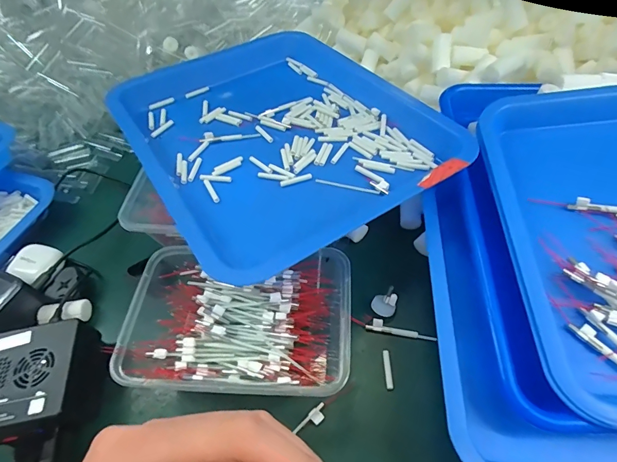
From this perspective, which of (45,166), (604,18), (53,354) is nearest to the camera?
(53,354)

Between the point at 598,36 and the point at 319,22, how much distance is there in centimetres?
32.8

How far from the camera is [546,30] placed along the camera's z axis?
42.5 centimetres

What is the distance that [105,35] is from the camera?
0.55 m

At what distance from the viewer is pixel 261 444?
12.8 centimetres

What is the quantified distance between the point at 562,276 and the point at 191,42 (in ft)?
1.72

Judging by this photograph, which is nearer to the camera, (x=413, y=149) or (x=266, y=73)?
(x=413, y=149)

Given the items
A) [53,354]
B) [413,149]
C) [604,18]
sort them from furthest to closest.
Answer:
1. [604,18]
2. [413,149]
3. [53,354]

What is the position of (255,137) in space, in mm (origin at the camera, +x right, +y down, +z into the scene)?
(-56, -98, 403)

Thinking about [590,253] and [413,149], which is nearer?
[590,253]

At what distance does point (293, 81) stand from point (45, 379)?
0.40m

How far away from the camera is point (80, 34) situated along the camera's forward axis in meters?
0.54

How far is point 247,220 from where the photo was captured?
1.077 feet

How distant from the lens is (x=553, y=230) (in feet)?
1.02

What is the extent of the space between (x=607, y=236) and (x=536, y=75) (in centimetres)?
20.0

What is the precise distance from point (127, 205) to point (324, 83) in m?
0.27

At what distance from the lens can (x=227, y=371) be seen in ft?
0.95

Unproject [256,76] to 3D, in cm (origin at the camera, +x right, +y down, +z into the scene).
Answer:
(-6.6, -19.8, 49.1)

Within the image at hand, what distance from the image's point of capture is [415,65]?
1.511 feet

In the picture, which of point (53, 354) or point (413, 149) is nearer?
point (53, 354)

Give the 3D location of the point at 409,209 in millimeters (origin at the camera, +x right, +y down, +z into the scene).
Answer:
(103, -22, 393)

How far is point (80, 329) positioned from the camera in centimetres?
31.2

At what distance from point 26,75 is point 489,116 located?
1.901 ft
